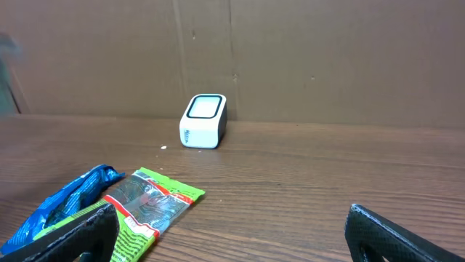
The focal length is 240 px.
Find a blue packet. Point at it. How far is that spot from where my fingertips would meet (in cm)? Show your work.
Where the fingertips would meet: at (229, 216), depth ≈ 9.5 cm
Blue packet: at (78, 195), depth ≈ 35.3 cm
Forward = object depth - fingertip depth = 35.3 - 9.5 = 25.8 cm
Right of the fingertips ≈ -23.0 cm
Down from the fingertips ≈ 6.4 cm
Total distance = √(forward² + right² + down²) = √(25.8² + (-23.0)² + 6.4²) = 35.2 cm
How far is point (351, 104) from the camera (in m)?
0.580
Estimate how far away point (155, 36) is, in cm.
63.6
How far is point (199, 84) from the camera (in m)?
0.661
